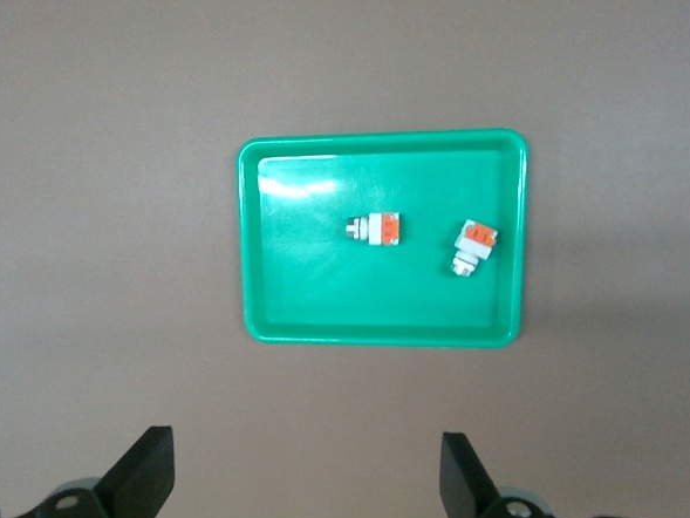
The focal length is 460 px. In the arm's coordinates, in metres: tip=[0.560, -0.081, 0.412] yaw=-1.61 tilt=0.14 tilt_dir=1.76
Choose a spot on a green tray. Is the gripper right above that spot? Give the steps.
Green tray: pixel (318, 286)
Spot straight below the gripper: (372, 296)
Gap right in the image ~ -0.070 m
Gap up in the image ~ 0.012 m
Image right, in the arm's axes = (cos(yaw), sin(yaw)) = (cos(-1.61), sin(-1.61)) = (-0.039, -0.999)
Image up, in the arm's axes = (-sin(yaw), cos(yaw)) = (0.999, -0.039)
Move = gap right * image right + gap up * image up = -0.070 * (-0.039, -0.999) + 0.012 * (0.999, -0.039) = (0.015, 0.069) m
Target = tip + move = (0.560, -0.081) + (0.015, 0.069) = (0.575, -0.012) m
Distance to move = sqrt(0.015**2 + 0.069**2) = 0.071 m
Lined up (within 0.02 m)? 0.071 >= 0.02, so no
